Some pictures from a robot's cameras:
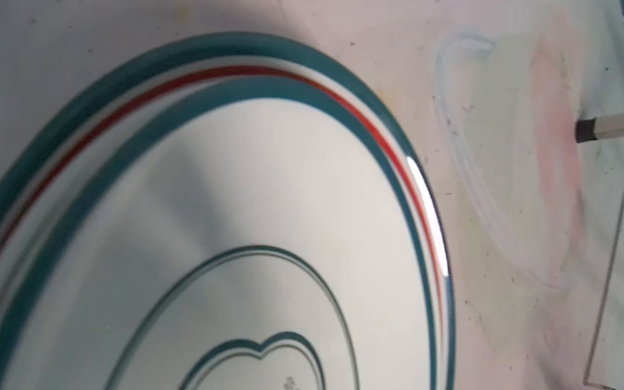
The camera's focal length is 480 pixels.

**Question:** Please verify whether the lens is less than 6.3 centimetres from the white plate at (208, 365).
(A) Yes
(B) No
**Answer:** B

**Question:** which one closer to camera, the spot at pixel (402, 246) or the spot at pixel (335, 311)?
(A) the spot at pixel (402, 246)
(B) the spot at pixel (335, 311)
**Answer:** B

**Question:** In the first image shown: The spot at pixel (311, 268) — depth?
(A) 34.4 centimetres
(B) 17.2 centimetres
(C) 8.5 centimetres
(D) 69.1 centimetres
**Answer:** B

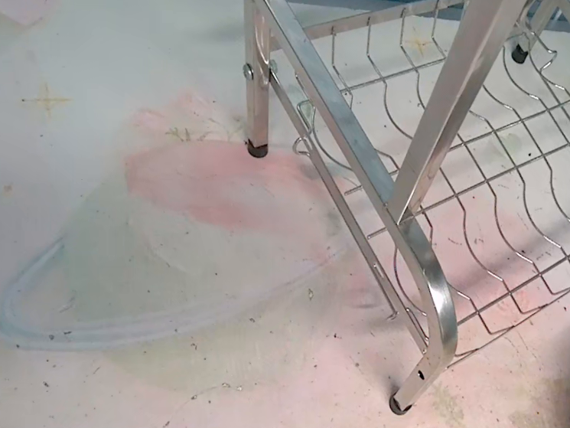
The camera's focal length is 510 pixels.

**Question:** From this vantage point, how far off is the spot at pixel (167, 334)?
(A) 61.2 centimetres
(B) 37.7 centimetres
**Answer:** B

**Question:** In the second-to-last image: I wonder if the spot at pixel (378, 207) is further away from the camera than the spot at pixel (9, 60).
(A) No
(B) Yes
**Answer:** B

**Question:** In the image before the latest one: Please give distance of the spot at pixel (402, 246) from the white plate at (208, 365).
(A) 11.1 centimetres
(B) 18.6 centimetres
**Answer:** A

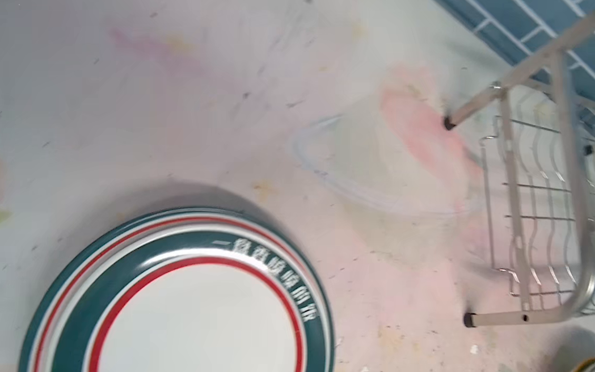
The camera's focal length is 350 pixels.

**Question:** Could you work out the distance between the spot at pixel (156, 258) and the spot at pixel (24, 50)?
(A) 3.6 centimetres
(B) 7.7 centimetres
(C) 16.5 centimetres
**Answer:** C

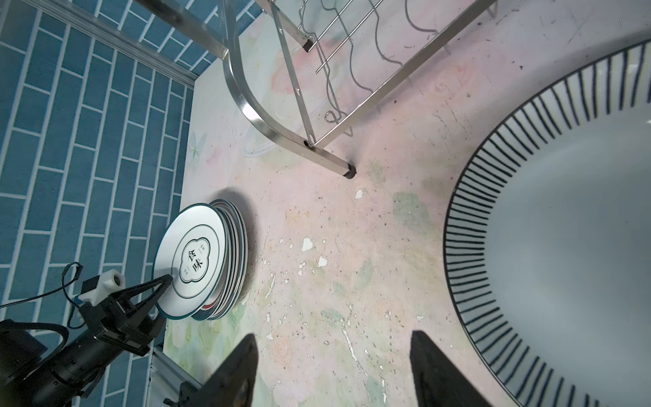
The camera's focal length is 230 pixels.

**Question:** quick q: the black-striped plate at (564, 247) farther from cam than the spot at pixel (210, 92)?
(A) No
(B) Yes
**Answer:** A

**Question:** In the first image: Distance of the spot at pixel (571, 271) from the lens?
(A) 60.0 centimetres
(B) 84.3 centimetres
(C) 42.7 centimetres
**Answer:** C

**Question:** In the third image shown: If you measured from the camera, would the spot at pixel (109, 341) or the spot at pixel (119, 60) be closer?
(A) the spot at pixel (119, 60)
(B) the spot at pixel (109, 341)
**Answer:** B

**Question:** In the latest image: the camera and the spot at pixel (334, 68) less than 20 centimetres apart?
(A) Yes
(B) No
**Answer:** B

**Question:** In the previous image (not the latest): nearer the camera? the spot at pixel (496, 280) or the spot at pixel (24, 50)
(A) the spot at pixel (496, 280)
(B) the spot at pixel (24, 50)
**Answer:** B

